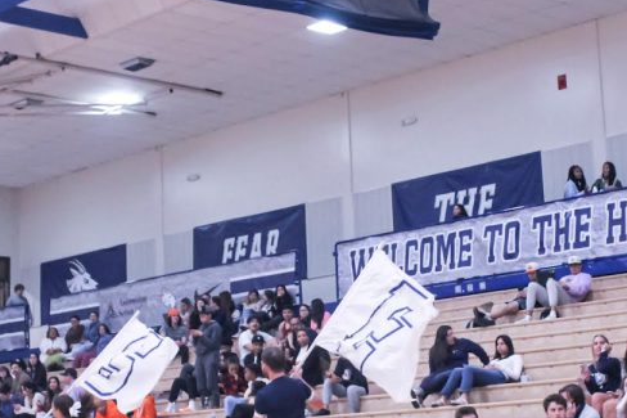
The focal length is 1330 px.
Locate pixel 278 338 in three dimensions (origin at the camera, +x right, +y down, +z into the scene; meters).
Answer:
(-0.54, 1.97, 20.24)

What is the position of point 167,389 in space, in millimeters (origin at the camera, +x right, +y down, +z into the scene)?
(-2434, 3007, 22296)

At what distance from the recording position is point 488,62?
22.3m

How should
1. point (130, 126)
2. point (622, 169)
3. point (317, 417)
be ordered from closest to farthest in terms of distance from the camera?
1. point (317, 417)
2. point (622, 169)
3. point (130, 126)

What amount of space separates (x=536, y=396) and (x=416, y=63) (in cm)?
939

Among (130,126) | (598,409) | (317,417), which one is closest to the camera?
(598,409)

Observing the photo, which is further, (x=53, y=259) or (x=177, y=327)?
(x=53, y=259)

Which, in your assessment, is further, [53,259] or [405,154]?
[53,259]

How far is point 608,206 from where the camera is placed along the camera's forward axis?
18085 millimetres

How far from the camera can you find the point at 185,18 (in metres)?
19.4

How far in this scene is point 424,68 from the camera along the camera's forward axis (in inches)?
914

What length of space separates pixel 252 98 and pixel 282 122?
145cm

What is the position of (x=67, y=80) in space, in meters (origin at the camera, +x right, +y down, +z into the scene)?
(-4.10, -2.14, 22.39)

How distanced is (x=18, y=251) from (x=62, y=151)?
15.0 feet

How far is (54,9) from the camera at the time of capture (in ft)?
65.7

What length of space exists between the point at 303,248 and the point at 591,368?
1161 cm

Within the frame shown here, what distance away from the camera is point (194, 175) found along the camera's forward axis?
89.7 feet

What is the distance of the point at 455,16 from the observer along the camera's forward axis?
20.0m

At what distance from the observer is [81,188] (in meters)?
29.9

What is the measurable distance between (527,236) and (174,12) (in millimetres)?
5945

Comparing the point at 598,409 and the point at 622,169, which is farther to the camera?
the point at 622,169

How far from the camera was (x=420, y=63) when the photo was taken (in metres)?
22.8

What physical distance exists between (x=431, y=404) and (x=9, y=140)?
13823 mm
